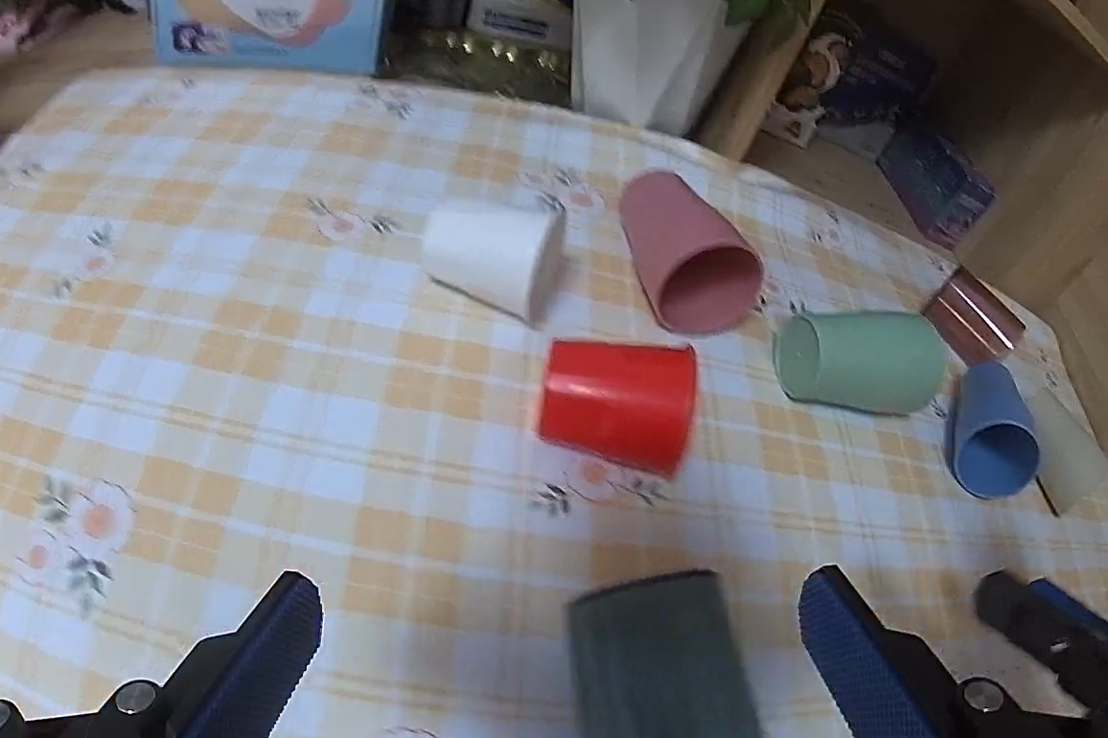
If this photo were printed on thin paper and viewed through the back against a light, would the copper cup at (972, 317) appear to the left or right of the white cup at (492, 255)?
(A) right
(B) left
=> (B)
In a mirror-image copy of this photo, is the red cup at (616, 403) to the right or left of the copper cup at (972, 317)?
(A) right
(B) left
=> (A)
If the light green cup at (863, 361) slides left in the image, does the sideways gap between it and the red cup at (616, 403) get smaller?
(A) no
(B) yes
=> (B)
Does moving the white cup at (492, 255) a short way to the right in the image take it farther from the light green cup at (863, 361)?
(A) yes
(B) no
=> (B)
